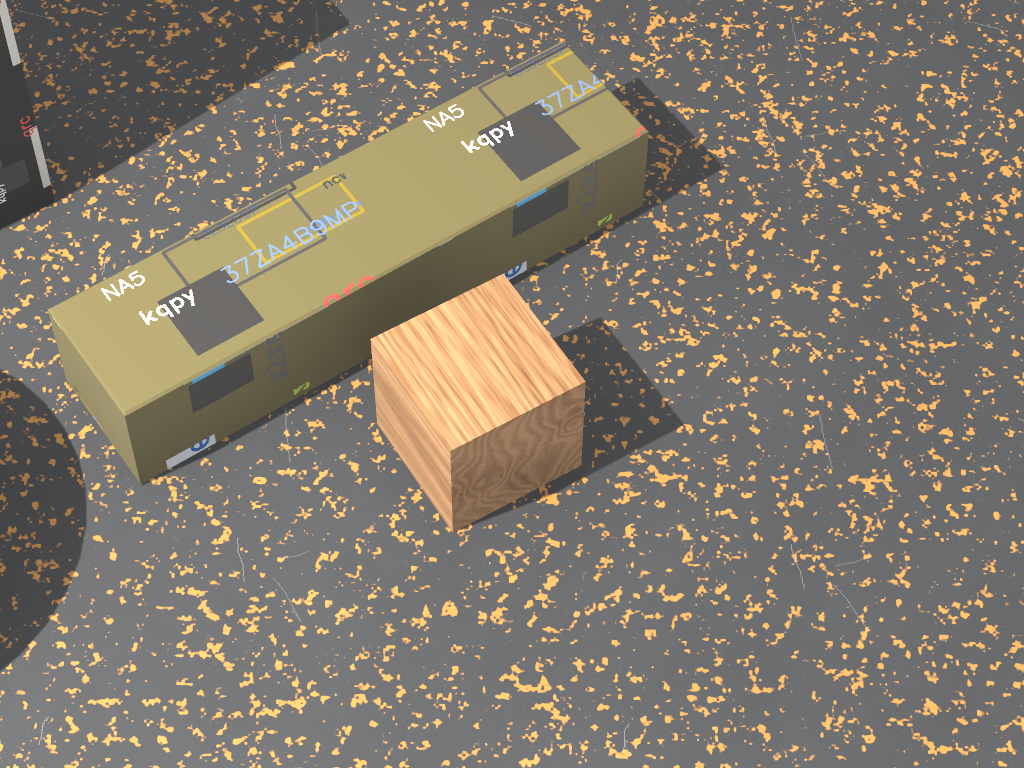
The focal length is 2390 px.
For the log: distance between the box located at (x=348, y=258) and the cube located at (x=478, y=401)? Answer in mm. Number only.

69

Quick one: depth of the cube located at (x=478, y=401)? Answer in mm. Number only.

685

What's the range from the camera to point (x=163, y=151)? Answer in mm. Number only.

794

I want to know how far the box located at (x=348, y=258) is from the camera. Answer in mm. Number only.

721

Please determine how far apart point (x=766, y=420) and point (x=303, y=225) are. Answer in mm. Number only.

154

